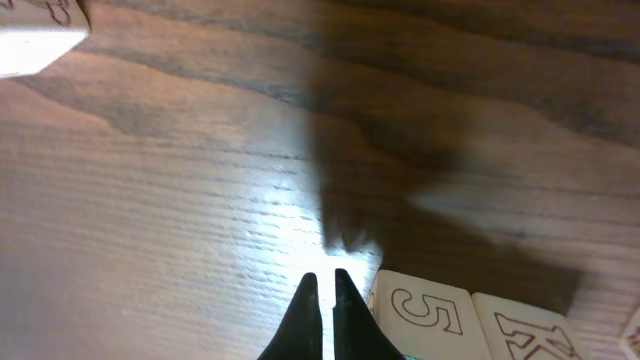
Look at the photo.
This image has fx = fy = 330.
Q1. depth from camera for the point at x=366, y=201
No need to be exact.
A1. 10 centimetres

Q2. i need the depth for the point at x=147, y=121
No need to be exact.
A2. 10 centimetres

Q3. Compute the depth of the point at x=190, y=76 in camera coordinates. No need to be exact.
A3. 9 centimetres

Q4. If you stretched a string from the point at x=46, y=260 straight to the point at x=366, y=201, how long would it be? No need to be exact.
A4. 14 centimetres

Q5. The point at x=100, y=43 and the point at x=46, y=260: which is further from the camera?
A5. the point at x=46, y=260

